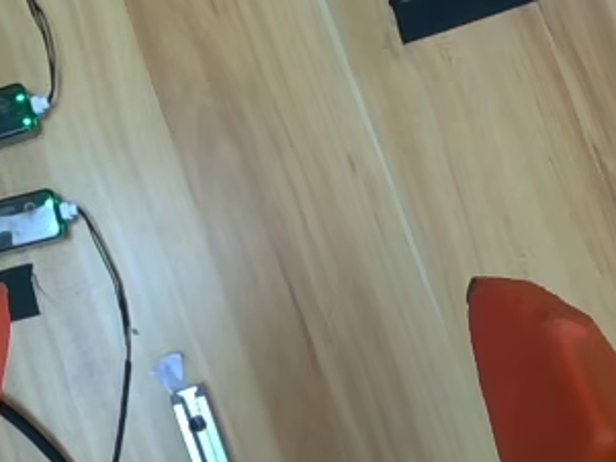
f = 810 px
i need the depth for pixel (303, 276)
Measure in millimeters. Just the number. 378
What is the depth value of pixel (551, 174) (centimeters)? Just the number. 39.5
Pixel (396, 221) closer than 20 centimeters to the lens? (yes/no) no
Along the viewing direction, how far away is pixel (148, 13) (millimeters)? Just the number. 384
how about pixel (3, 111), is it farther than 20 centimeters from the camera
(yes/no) yes
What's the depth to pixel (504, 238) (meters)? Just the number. 0.390
